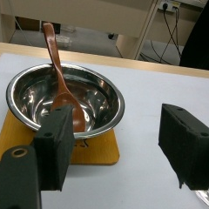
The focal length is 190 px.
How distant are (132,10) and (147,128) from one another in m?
1.496

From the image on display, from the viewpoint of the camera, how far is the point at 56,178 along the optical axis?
7.3cm

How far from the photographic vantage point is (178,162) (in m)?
0.085

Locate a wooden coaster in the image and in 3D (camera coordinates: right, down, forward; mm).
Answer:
[96,150], at (-10, 57, 229)

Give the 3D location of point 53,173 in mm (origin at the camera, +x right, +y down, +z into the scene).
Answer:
(-20, 27, 72)

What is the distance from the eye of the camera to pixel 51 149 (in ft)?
0.229

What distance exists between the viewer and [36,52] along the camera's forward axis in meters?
0.424

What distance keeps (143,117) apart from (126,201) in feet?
0.464

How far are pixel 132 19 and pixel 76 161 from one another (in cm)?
161.3

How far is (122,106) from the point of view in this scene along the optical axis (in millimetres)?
230

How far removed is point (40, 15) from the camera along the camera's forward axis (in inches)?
56.65

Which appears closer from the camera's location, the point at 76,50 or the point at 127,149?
the point at 127,149

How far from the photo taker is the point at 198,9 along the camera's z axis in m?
1.601

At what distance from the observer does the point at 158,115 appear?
1.046 ft

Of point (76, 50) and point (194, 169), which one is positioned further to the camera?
point (76, 50)

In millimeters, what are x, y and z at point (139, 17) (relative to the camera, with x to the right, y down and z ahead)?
(298, -737, 1592)

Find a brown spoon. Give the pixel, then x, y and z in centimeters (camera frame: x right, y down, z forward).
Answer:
[61,82], at (-5.8, -3.0, 25.2)

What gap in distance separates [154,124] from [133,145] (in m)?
0.064

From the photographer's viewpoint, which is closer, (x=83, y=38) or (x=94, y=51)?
(x=94, y=51)
